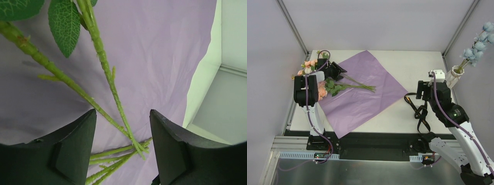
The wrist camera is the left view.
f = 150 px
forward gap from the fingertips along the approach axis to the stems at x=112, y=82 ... 1.0 cm.
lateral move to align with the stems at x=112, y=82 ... 0.9 cm to the left.
